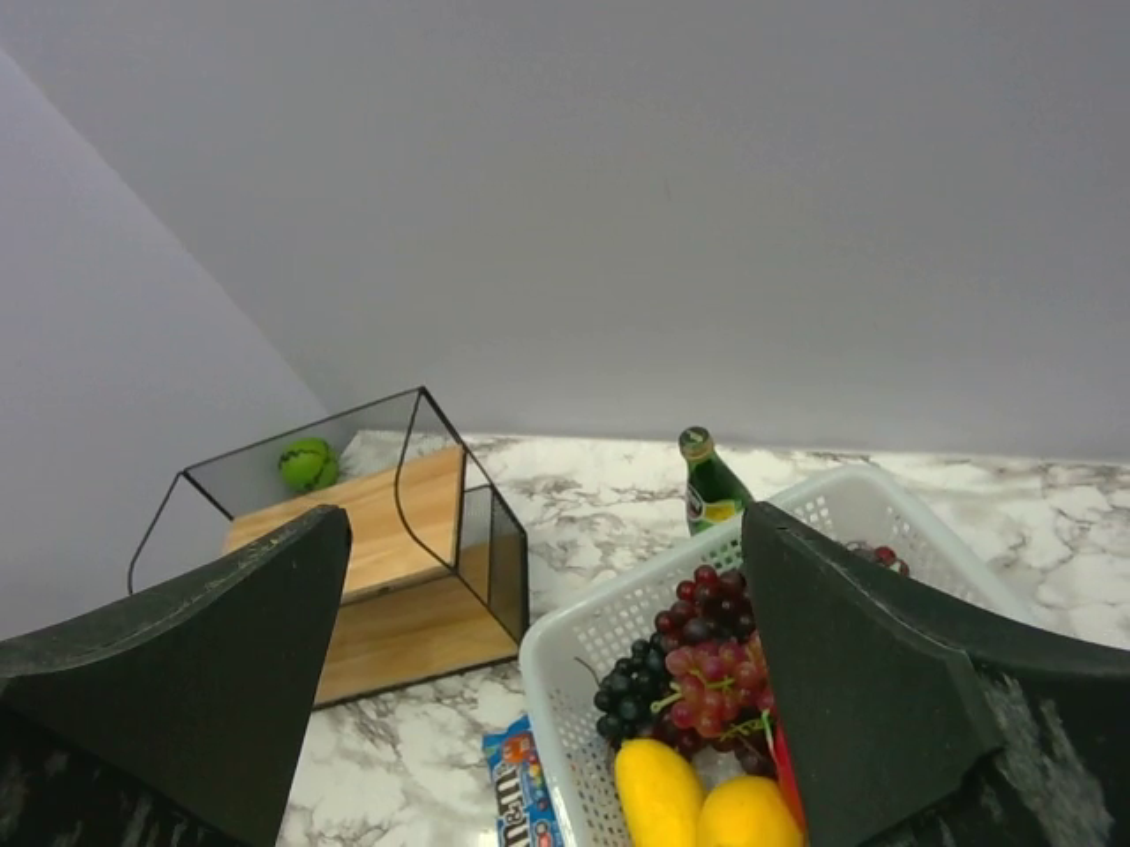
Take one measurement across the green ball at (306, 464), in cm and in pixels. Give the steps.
Physical span ≈ 6.7 cm
Edge pixels: (282, 473), (334, 456)
Apparent span = √((334 - 282)² + (473 - 456)²) = 55 px
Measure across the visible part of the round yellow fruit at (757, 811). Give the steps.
Physical span ≈ 5.9 cm
Edge pixels: (701, 811), (790, 811)
Apparent span = 790 - 701 = 89 px
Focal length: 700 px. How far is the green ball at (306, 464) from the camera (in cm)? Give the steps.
Depth = focal length × physical span / apparent span = 700 × 6.7 / 55 = 85.3 cm
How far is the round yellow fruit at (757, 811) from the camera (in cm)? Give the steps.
Depth = focal length × physical span / apparent span = 700 × 5.9 / 89 = 46.4 cm
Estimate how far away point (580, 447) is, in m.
0.898
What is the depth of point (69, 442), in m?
0.788
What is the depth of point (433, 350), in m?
0.886
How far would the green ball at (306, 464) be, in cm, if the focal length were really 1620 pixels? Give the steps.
Depth = focal length × physical span / apparent span = 1620 × 6.7 / 55 = 197.3 cm
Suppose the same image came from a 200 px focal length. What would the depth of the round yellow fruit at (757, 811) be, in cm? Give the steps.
Depth = focal length × physical span / apparent span = 200 × 5.9 / 89 = 13.3 cm
